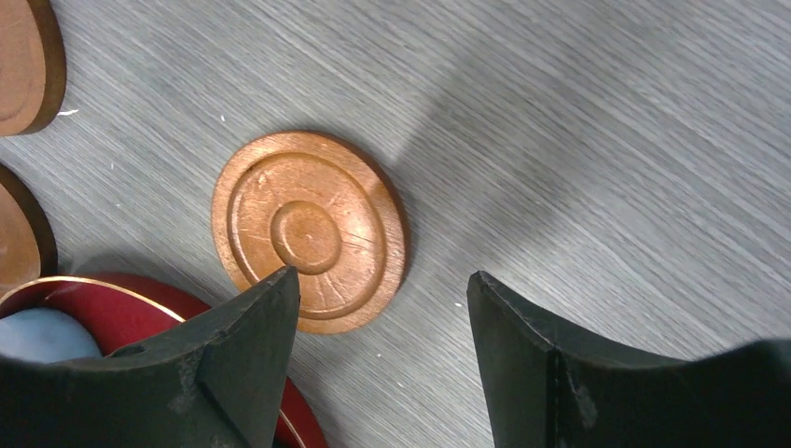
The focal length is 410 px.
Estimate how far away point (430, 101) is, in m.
0.18
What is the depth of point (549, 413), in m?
0.07
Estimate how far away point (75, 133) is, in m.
0.24
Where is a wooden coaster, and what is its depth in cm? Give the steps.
Pixel: (309, 214)
Endpoints: (224, 167), (398, 287)
Size in pixels = sqrt((398 - 224)^2 + (287 - 167)^2) = 211 px
True size ≈ 10.7 cm
Distance = focal length * true size / size in pixels = 410 * 10.7 / 211 = 20.8 cm
